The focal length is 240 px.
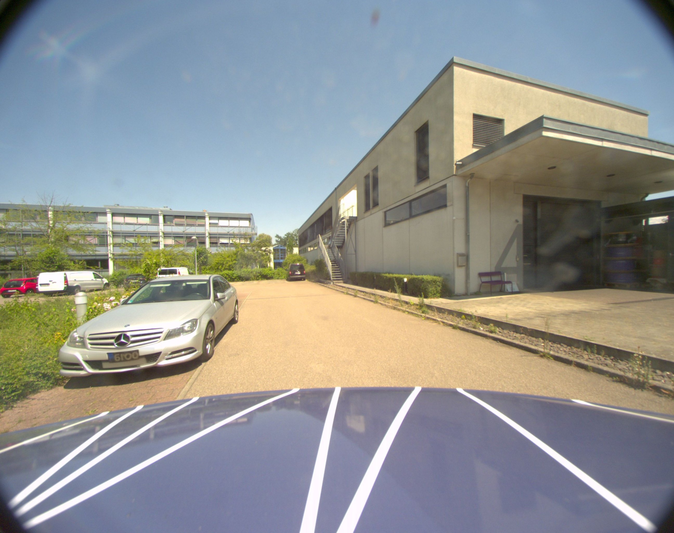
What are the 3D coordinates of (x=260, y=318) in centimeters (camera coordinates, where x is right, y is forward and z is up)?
(-265, 808, -167)

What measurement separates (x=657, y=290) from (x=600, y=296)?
3228 millimetres

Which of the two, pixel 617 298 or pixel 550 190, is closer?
pixel 617 298

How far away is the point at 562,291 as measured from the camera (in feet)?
34.7

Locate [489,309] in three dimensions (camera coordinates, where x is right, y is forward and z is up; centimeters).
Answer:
(474, 742, -125)

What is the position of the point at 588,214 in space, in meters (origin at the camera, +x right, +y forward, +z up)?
(12.58, 11.93, 2.75)

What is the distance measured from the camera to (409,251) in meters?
12.0

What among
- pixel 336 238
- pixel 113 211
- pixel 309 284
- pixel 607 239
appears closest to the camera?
pixel 607 239

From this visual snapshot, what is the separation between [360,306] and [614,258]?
12.2 m

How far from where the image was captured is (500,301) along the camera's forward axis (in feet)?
28.3

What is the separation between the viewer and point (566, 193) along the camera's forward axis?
10871 millimetres

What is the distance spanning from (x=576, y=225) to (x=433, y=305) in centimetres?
957

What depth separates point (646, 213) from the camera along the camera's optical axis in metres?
11.0

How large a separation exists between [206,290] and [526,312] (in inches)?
334

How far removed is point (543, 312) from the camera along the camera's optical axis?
675 centimetres

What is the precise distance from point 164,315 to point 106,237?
4675 cm

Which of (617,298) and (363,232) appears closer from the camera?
(617,298)

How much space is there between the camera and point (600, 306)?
7.41 metres

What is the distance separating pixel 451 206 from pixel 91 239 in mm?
44432

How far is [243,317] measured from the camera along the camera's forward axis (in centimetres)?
815

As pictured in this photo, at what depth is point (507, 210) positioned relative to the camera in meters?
9.85

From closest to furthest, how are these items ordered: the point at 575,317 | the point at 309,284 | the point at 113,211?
1. the point at 575,317
2. the point at 309,284
3. the point at 113,211

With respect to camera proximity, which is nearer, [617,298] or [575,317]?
[575,317]
